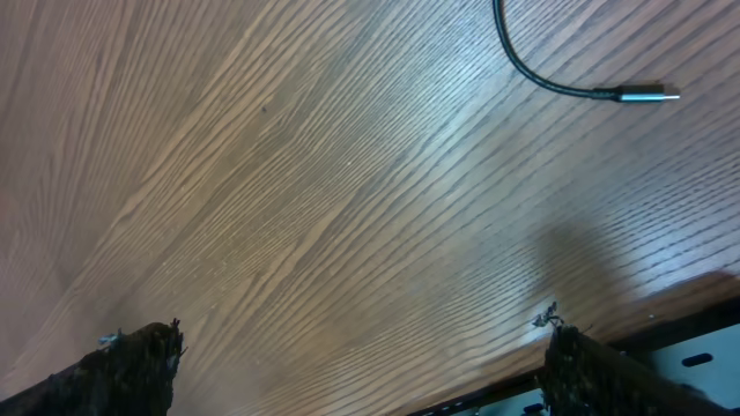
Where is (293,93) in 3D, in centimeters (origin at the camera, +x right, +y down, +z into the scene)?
(-6.1, -9.5, 31.3)

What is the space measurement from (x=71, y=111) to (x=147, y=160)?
12.4cm

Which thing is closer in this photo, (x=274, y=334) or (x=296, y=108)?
(x=296, y=108)

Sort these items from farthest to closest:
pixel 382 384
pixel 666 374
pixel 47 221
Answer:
pixel 47 221, pixel 382 384, pixel 666 374

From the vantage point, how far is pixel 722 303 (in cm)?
23.6

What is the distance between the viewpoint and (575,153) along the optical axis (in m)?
0.245

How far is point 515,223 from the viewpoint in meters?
0.274

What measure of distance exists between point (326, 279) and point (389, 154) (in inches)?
5.45

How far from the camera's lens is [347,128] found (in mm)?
304

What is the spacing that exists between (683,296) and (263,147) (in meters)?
0.333

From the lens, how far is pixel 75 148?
0.451 m

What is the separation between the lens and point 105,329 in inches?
21.70

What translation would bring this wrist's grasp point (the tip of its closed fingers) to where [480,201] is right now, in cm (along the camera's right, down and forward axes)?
(8.5, -3.8, 18.4)

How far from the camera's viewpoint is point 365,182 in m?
0.311

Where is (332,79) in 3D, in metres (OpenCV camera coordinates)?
(-0.027, -0.100, 0.296)

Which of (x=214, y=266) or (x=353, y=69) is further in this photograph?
(x=214, y=266)

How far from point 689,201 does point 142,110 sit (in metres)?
0.470

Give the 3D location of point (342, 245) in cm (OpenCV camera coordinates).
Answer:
(-2.2, 3.5, 33.9)

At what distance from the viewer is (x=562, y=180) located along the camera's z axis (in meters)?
0.253

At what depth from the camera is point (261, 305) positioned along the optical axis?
15.93 inches

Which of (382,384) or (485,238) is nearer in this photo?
(485,238)

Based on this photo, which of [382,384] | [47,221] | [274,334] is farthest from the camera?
[47,221]

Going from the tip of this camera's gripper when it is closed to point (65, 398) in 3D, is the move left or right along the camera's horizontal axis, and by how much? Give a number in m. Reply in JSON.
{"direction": "left", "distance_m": 0.048}

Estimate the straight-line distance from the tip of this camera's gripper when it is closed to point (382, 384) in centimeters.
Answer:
31.1

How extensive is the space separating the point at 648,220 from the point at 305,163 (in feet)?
0.839

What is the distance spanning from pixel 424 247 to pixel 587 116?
0.487 ft

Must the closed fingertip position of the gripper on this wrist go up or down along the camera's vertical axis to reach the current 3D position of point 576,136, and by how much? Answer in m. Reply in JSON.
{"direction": "up", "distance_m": 0.080}
